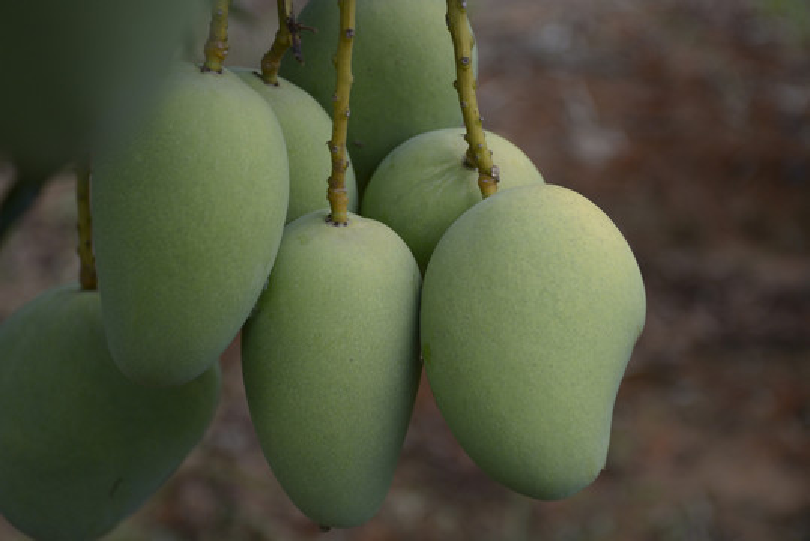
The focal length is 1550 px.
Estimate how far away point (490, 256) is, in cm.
52.6
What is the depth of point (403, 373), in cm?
54.6
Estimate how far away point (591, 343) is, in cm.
52.6
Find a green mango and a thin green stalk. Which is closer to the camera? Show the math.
Green mango: at (188, 226), depth ≈ 50.3 cm
Thin green stalk: at (84, 229), depth ≈ 62.8 cm
Comparison: 50.3 < 62.8
Closer: green mango
